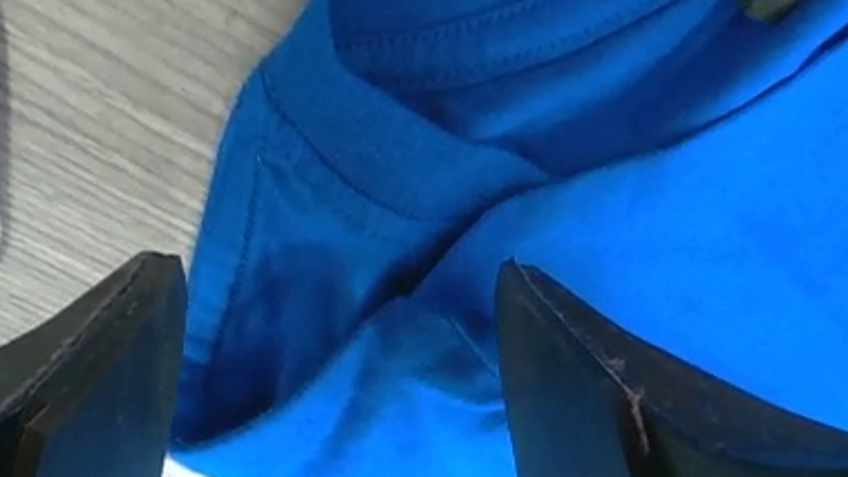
the royal blue t-shirt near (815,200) approach depth from fingertips: 15 mm
L/R of the royal blue t-shirt w.r.t. gripper: right
